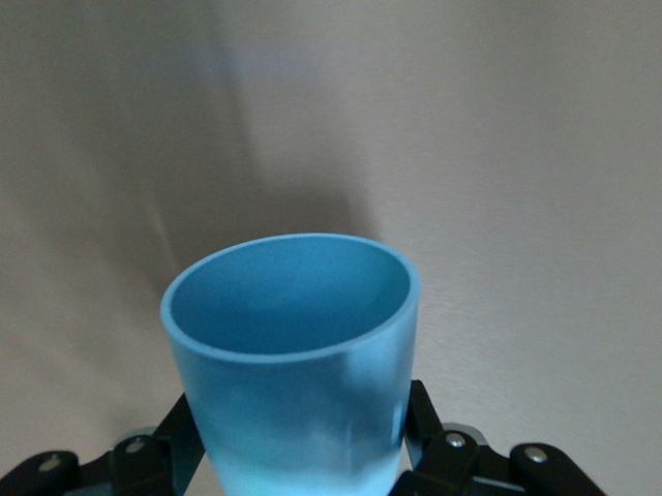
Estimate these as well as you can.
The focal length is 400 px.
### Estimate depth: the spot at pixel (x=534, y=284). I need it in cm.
About 20.0 centimeters

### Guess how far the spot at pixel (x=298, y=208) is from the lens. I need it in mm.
About 183 millimeters

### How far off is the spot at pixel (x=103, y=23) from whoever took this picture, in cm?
About 16.3 centimeters

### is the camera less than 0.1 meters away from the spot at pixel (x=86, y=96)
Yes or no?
No

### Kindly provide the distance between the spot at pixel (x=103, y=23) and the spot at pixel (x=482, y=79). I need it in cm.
About 16.2 centimeters

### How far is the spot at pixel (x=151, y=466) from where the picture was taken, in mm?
About 101 millimeters

